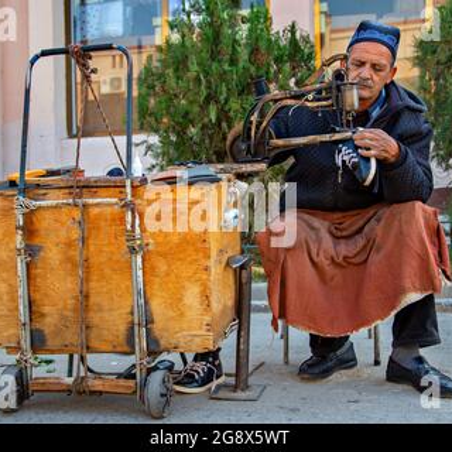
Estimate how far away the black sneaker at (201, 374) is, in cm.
328.1
